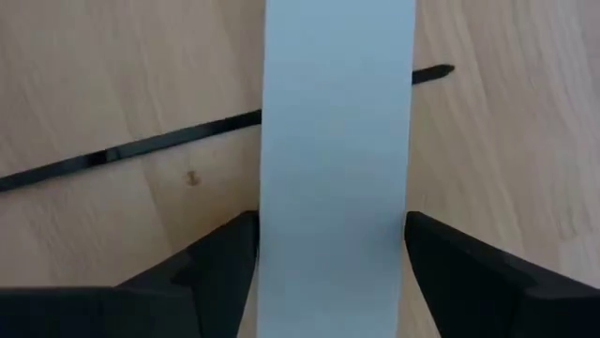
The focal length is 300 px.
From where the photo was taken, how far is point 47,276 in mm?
111

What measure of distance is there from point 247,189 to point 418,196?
0.221ft

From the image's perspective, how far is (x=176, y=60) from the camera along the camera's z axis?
0.375ft

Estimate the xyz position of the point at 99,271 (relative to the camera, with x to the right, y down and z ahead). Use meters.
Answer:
(-0.077, 0.038, 0.112)

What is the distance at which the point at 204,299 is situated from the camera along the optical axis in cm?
6.3

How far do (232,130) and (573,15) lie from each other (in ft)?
0.485

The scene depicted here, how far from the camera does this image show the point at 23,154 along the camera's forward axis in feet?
0.362

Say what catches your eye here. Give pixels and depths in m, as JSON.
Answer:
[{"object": "ziptie", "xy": [141, 148], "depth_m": 0.111}]

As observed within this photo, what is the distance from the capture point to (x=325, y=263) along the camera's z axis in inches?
4.07

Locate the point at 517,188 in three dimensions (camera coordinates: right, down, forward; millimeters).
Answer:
(87, 8, 123)

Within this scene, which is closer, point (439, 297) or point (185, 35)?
point (439, 297)

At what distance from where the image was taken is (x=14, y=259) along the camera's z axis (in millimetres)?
110

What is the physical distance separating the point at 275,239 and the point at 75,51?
0.102 metres

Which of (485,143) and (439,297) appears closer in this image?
(439,297)

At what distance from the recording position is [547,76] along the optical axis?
124mm

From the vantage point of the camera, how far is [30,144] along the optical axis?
4.35 inches

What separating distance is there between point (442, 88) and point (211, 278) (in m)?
0.109
